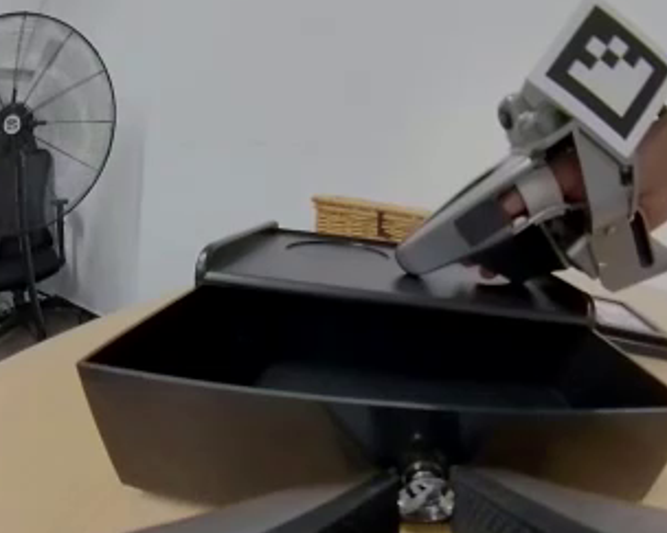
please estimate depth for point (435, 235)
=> Point (435, 235) has a depth from the camera of 18.8 centimetres.
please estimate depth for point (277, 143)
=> Point (277, 143) has a depth from the camera of 107.7 centimetres.
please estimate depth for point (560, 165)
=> Point (560, 165) has a depth from the camera of 14.5 centimetres.
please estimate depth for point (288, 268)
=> Point (288, 268) has a depth from the camera of 20.3 centimetres.
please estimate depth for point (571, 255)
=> Point (571, 255) has a depth from the camera of 16.4 centimetres.
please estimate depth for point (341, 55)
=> Point (341, 55) has a depth from the camera of 93.2 centimetres.
